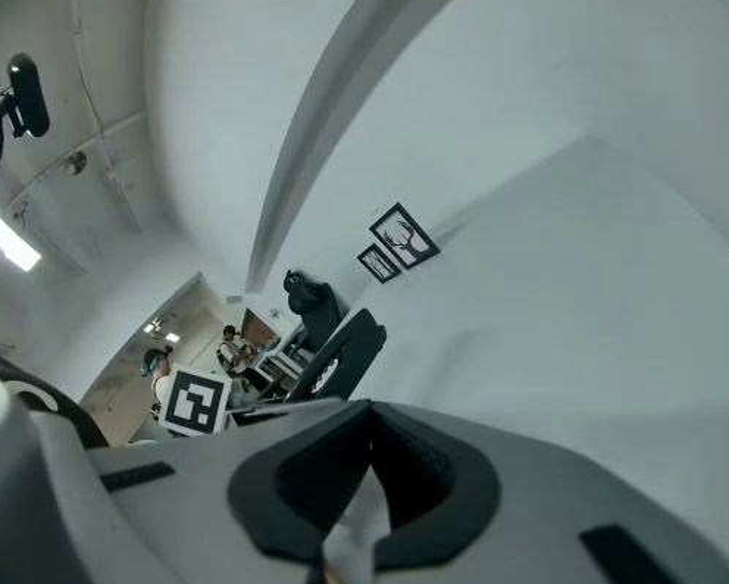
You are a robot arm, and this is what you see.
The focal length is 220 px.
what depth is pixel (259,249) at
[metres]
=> 1.711m or so.
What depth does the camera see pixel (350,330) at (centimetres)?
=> Its depth is about 27.3cm.
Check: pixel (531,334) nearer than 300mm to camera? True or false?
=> true
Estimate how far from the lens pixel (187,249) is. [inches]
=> That's 94.9in.
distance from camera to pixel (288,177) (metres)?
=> Roughly 1.075m from the viewpoint.
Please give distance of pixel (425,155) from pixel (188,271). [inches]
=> Estimated: 114.5in.
